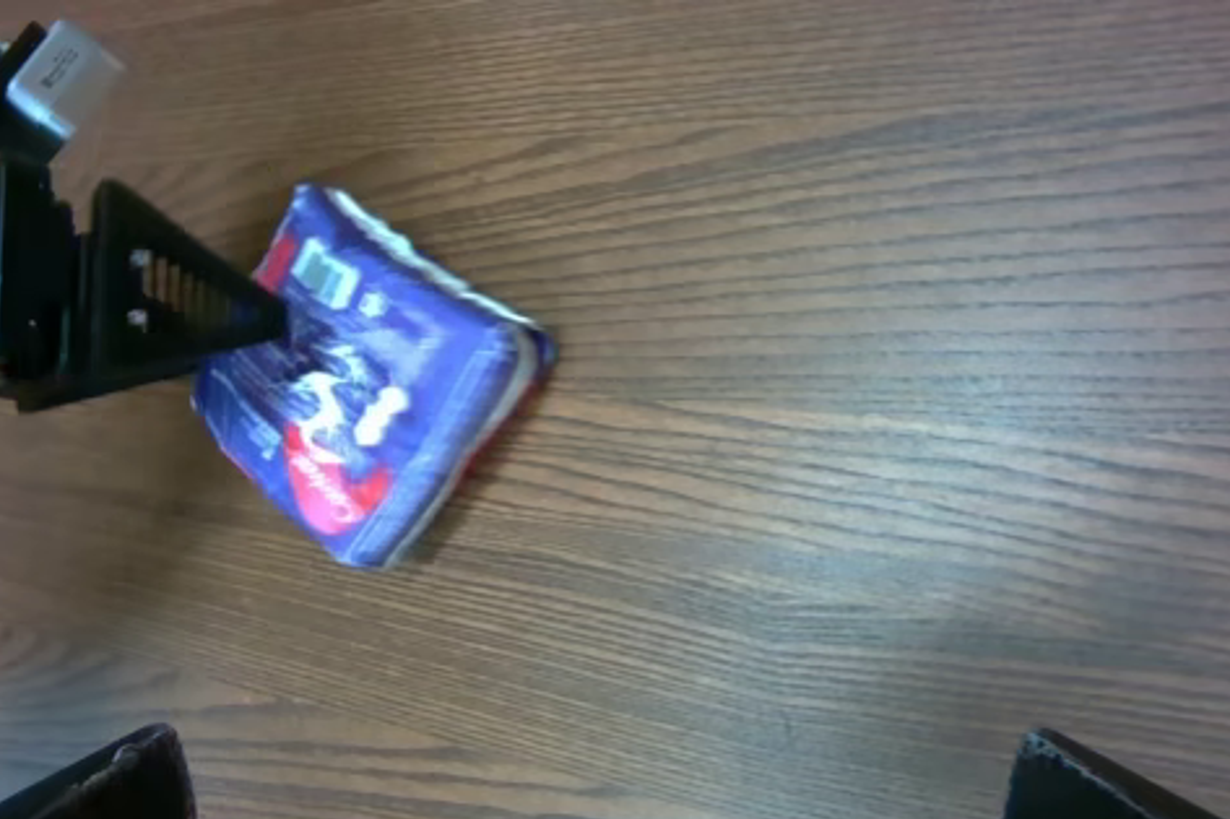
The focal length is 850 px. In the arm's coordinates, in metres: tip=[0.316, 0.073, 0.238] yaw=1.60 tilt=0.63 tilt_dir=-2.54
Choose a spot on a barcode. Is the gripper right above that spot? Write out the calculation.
Barcode: pixel (326, 274)
Spot straight below the gripper: (832, 611)
Offset right in the picture ≈ -0.200 m
Offset up in the picture ≈ 0.139 m
Picture right, in the arm's axes = (cos(yaw), sin(yaw)) = (cos(1.60), sin(1.60)) = (-0.029, 1.000)
Picture up, in the arm's axes = (-sin(yaw), cos(yaw)) = (-1.000, -0.029)
Move = offset right × picture right + offset up × picture up = -0.200 × (-0.029, 1.000) + 0.139 × (-1.000, -0.029) = (-0.133, -0.204) m
Goal = tip + move = (0.316, 0.073) + (-0.133, -0.204) = (0.183, -0.131) m
Distance to move = √((-0.133)² + (-0.204)²) = 0.244 m
Lined up (within 0.02 m)? 0.244 ≥ 0.02, so no
